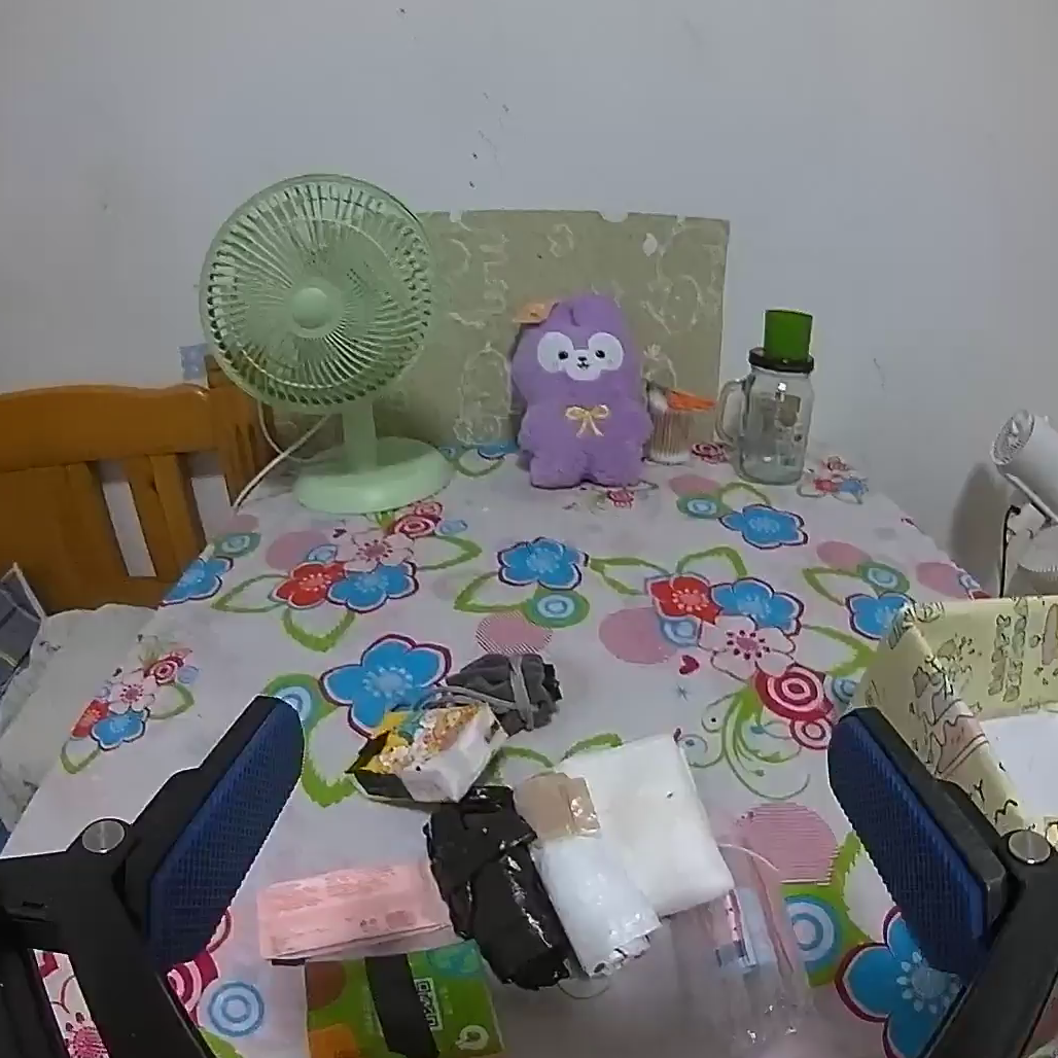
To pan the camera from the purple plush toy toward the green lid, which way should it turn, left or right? right
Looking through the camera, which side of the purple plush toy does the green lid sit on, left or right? right
